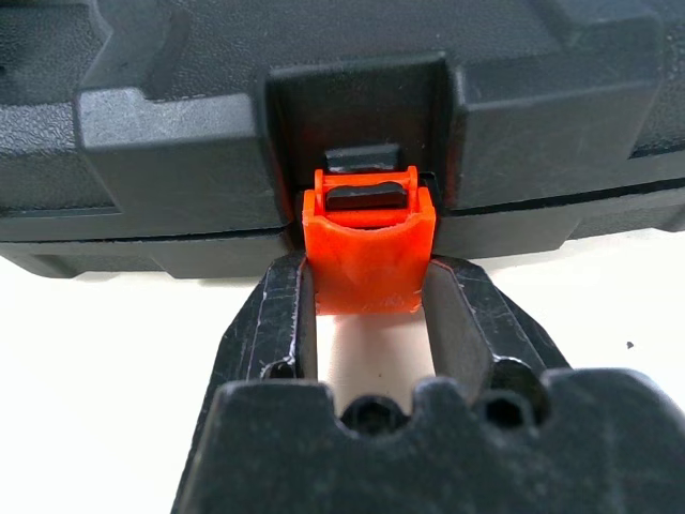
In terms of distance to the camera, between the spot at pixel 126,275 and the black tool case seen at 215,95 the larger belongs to the spot at pixel 126,275.
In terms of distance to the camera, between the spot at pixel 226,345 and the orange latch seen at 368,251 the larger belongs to the orange latch seen at 368,251.
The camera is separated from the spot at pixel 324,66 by 8.3 centimetres.
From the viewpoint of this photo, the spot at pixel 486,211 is 9.8 centimetres away.
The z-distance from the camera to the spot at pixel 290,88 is 8.5 centimetres.
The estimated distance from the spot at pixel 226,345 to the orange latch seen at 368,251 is 4.0 centimetres.
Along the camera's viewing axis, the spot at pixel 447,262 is 9.5 centimetres out.
